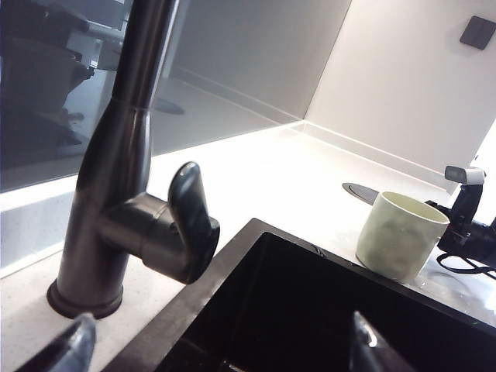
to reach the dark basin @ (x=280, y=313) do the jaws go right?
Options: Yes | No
Yes
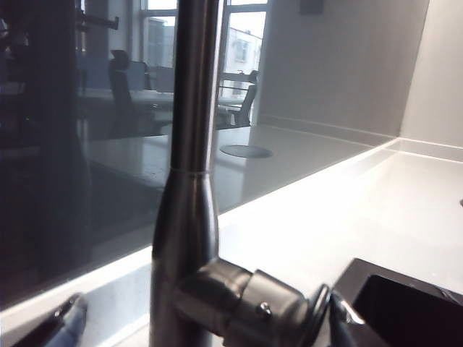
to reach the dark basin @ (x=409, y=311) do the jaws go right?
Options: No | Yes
Yes
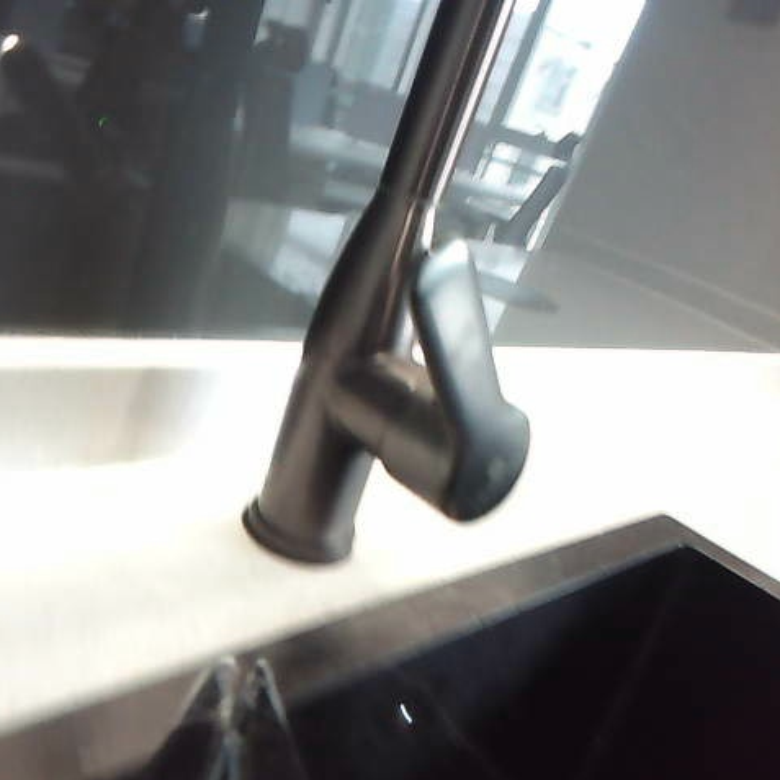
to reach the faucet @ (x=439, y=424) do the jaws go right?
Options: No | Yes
Yes
